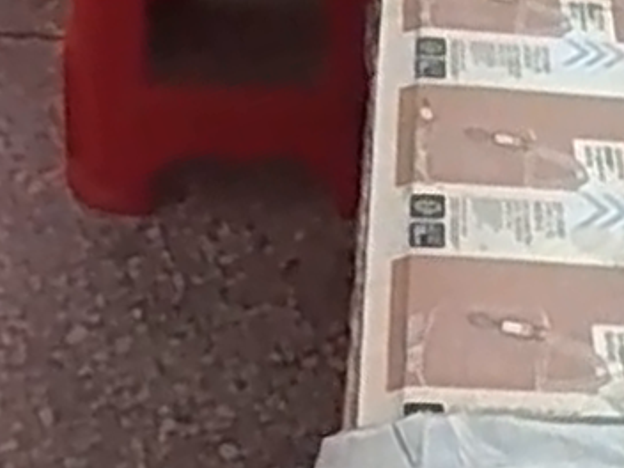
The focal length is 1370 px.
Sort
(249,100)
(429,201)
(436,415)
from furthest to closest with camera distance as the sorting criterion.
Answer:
1. (249,100)
2. (429,201)
3. (436,415)

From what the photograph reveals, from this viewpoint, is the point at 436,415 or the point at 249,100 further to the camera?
the point at 249,100

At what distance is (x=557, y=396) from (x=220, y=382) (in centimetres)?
91.1

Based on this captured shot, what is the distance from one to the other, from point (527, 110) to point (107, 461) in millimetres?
835

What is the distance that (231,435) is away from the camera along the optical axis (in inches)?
51.13

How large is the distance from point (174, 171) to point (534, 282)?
40.49 inches

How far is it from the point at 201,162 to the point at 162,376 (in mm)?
240

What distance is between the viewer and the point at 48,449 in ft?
4.27

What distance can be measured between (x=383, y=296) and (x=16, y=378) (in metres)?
0.94

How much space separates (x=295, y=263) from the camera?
142.8 cm

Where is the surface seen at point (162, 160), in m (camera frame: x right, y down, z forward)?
(-0.157, -0.079, 1.480)

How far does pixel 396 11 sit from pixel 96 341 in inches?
34.03

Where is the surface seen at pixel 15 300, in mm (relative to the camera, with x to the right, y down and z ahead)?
(-292, 64, 1425)

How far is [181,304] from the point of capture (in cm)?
141.9

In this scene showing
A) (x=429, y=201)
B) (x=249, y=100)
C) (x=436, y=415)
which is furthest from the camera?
(x=249, y=100)

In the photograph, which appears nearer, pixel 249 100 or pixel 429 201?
pixel 429 201

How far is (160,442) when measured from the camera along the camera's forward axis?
4.266ft

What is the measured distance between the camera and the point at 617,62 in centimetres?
56.3

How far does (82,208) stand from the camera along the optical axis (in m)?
1.52

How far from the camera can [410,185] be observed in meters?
0.51

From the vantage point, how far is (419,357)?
45.7cm

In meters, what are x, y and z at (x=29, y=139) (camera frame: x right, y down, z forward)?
(-0.319, -0.110, 1.611)
